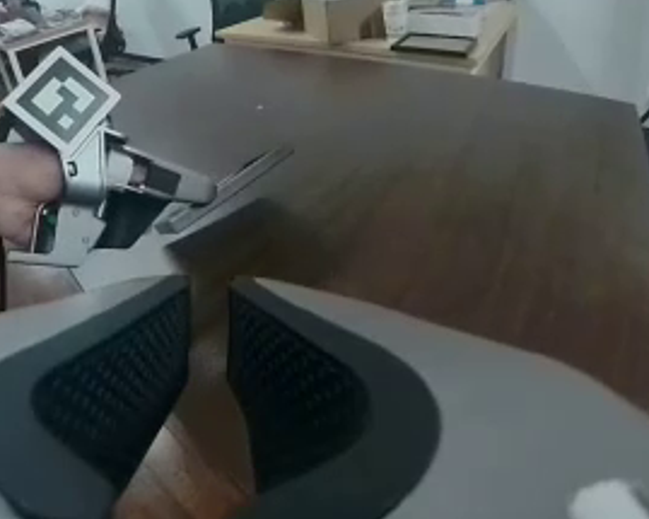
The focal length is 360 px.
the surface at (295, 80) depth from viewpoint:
72cm
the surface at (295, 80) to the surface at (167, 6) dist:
238cm
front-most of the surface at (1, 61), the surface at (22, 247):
the surface at (22, 247)
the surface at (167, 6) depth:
216cm
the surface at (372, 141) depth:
53cm
